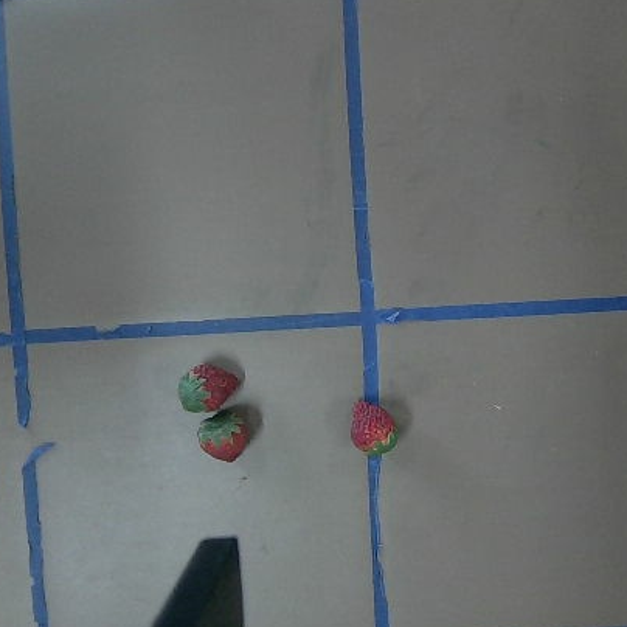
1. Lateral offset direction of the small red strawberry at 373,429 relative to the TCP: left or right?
left
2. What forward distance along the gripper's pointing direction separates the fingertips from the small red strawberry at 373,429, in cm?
about 31.7 centimetres
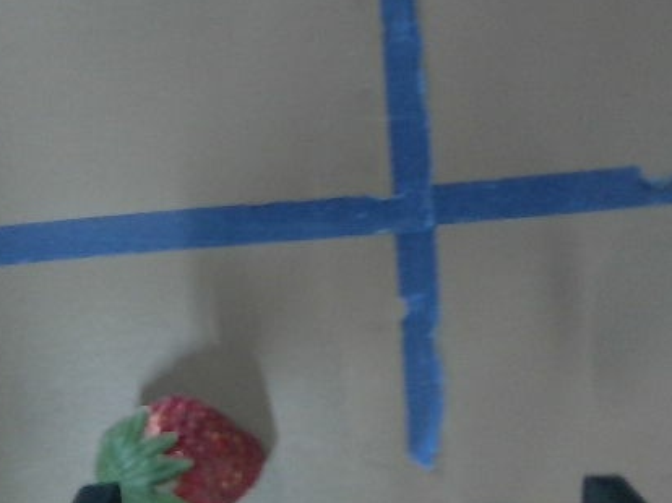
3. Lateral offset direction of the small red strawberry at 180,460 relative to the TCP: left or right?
left
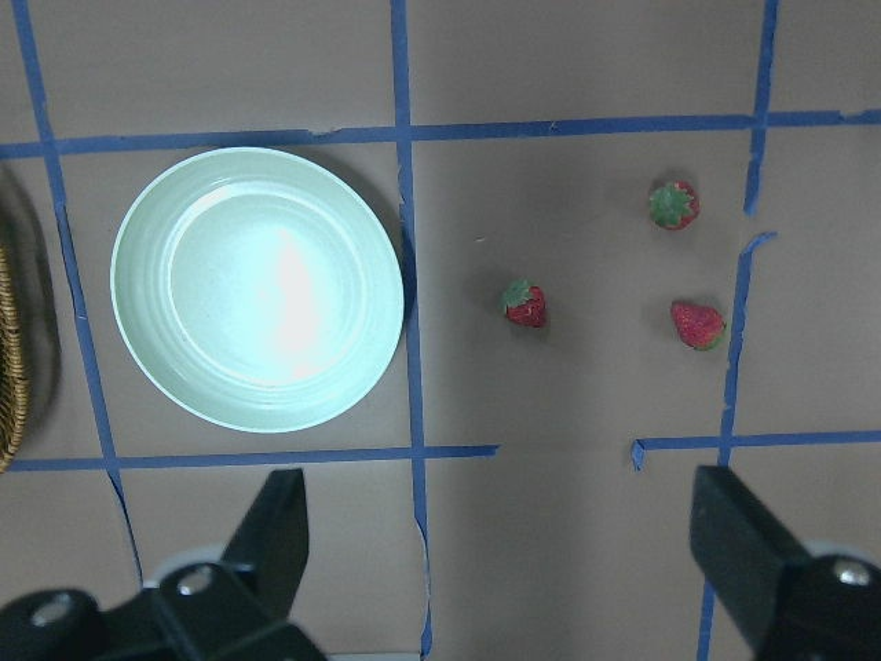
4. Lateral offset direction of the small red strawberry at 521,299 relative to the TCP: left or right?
right
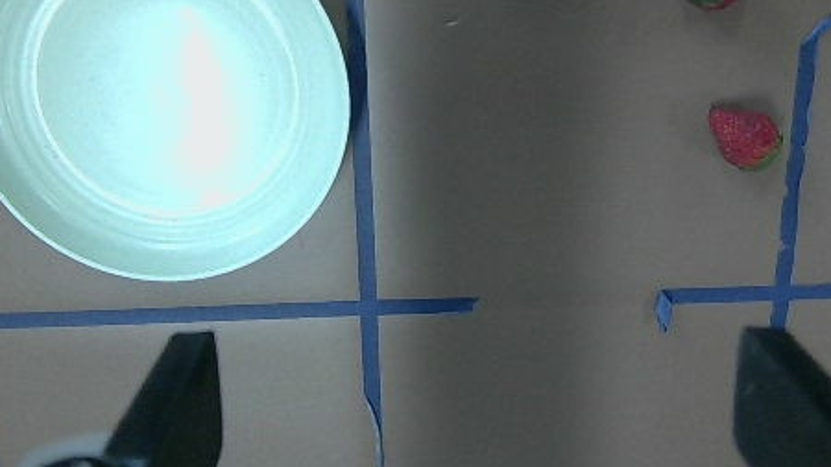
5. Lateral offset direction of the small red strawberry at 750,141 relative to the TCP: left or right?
right
